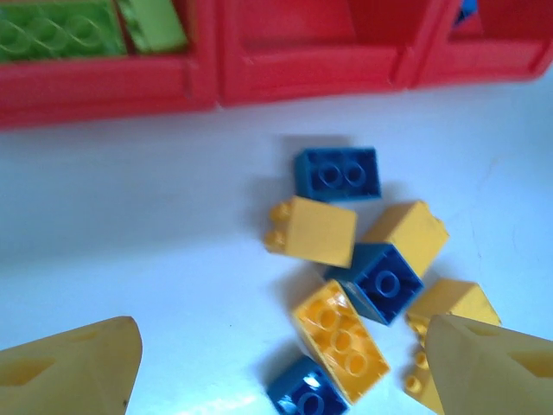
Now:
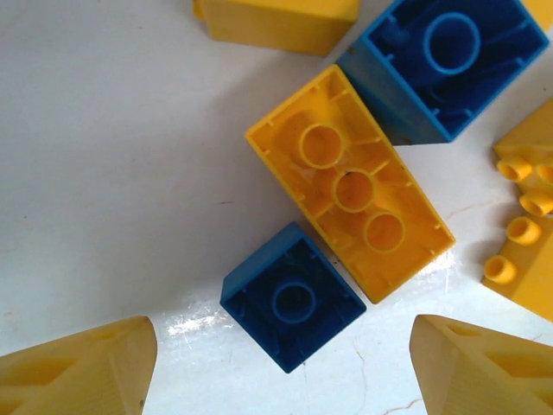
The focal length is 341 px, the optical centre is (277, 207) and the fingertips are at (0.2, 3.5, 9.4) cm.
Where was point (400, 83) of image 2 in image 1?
[368, 301]
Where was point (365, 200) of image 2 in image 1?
[347, 346]
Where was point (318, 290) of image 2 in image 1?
[324, 398]
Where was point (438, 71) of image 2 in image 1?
[382, 295]
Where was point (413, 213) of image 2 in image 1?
[370, 354]
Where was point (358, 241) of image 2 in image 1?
[343, 369]
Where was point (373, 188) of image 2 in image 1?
[351, 340]
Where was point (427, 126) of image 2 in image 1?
[378, 317]
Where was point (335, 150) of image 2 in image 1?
[334, 320]
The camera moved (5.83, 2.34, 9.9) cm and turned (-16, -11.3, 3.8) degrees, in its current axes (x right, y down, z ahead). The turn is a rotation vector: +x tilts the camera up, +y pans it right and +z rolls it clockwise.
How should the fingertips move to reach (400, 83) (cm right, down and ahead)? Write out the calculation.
Match in image 1: (368, 301)
Lens distortion: small
Without the rotation = (368, 301) rotated by (16, 11.3, -3.8) degrees = (444, 198)
Parallax in y = 198 - 83 = 115 px
Pixels from centre = 198 - 207 = -9 px
Depth = (focal length * move down - pixels from centre * move ahead) / parallax = (341 * 2.34 - (-9) * 9.9) / 115 = (797.94 - (-89.1)) / 115 = 887.04 / 115 = 7.7 cm
Right of the camera = (x - centre x) * depth / focal length = (400 - 277) * 7.7 / 341 = 2.8 cm
Down from the camera = (y - centre y) * depth / focal length = (83 - 207) * 7.7 / 341 = -2.8 cm
From the fingertips = (right, down, depth) - fingertips = (2.8, -2.8, 7.7) - (0.2, 3.5, 9.4) = (2.6, -6.3, -1.7) cm
Between the fingers? no
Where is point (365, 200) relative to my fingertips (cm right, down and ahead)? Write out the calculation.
Match in image 1: (347, 346)
Lens distortion: small
Without the rotation = (347, 346) rotated by (16, 11.3, -3.8) degrees = (420, 242)
Parallax in x = 420 - 365 = 55 px
Pixels from centre = 420 - 277 = 143 px
Depth = (focal length * move right - pixels from centre * move ahead) / parallax = (341 * 5.83 - 143 * 9.9) / 55 = (1988.03 - 1415.7) / 55 = 572.33 / 55 = 10.4 cm
Right of the camera = (x - centre x) * depth / focal length = (365 - 277) * 10.4 / 341 = 2.7 cm
Down from the camera = (y - centre y) * depth / focal length = (200 - 207) * 10.4 / 341 = -0.2 cm
From the fingertips = (right, down, depth) - fingertips = (2.7, -0.2, 10.4) - (0.2, 3.5, 9.4) = (2.5, -3.7, 1.0) cm
Between the fingers? no
